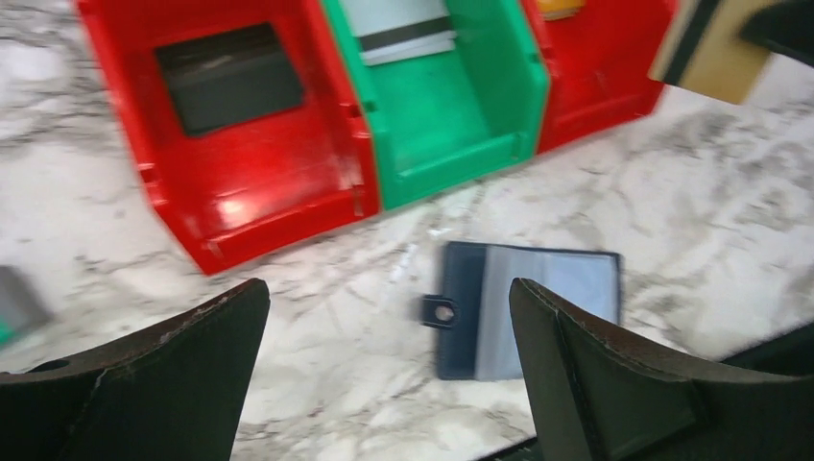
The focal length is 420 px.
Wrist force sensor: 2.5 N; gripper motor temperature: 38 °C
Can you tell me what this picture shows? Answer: Two dark gripper fingers reach over a white and grey marbled surface with a row of red and green bins, some holding flat items, and a dark blue and pale flat item lying in front of them.
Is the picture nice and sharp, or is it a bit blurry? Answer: It is a bit blurry, especially on the bins and the marbled surface.
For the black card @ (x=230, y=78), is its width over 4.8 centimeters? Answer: Yes
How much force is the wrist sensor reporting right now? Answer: The wrist force sensor is reporting 2.5 N.
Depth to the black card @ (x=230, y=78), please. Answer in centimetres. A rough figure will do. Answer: 29
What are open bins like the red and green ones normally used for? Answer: They are normally used for storing and sorting small items.
